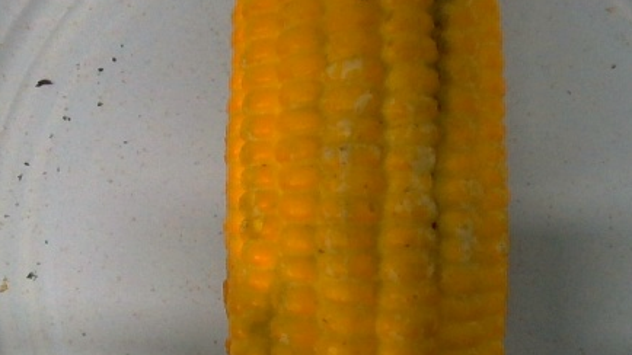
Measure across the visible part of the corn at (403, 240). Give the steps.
True size ≈ 4.2 cm
Edge pixels: (226, 240), (506, 240)
Size in pixels = 506 - 226 = 280 px
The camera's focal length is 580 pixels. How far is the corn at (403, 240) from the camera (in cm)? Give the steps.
Distance from the camera = focal length × true size / size in pixels = 580 × 4.2 / 280 = 8.7 cm
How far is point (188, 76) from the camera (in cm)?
12.9
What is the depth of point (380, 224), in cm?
7.9
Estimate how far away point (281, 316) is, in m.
0.085
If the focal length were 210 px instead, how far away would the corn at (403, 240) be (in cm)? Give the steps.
Distance from the camera = focal length × true size / size in pixels = 210 × 4.2 / 280 = 3.1 cm
